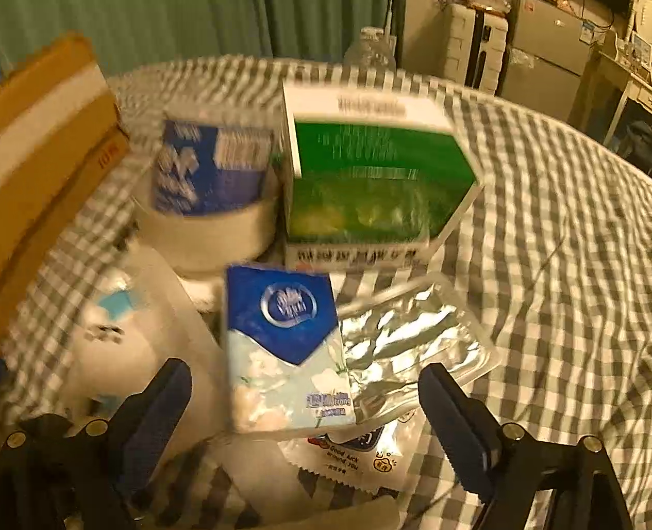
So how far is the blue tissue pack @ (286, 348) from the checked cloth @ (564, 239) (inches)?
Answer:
8.7 inches
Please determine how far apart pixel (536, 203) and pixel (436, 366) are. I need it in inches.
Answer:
7.6 inches
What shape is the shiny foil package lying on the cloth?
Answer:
Rectangular with rounded corners
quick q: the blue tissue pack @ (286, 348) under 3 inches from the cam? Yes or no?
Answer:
No
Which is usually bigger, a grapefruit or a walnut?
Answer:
A grapefruit is usually bigger than a walnut.
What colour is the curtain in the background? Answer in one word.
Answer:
Green
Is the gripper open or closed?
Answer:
The gripper is open.
